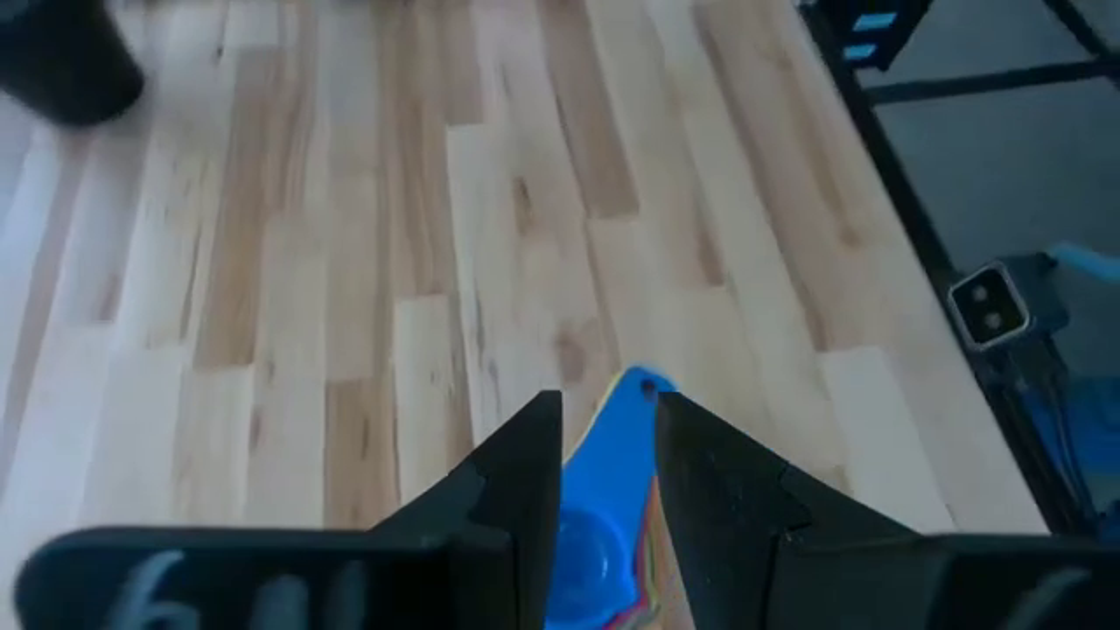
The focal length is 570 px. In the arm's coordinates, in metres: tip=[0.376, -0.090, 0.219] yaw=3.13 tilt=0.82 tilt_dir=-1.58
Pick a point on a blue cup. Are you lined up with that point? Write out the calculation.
Blue cup: pixel (604, 510)
Going straight down, the gripper lands at: (591, 526)
Error right in the picture ≈ 0.006 m
Error up in the picture ≈ 0.006 m
Picture right, in the arm's axes = (cos(yaw), sin(yaw)) = (cos(3.13), sin(3.13)) = (-1.000, 0.012)
Picture up, in the arm's axes = (-sin(yaw), cos(yaw)) = (-0.012, -1.000)
Move = error right × picture right + error up × picture up = 0.006 × (-1.000, 0.012) + 0.006 × (-0.012, -1.000) = (-0.006, -0.006) m
Target = tip + move = (0.376, -0.090) + (-0.006, -0.006) = (0.370, -0.096) m
Distance to move = √((-0.006)² + (-0.006)²) = 0.008 m
Lined up (within 0.02 m)? 0.008 < 0.02, so yes
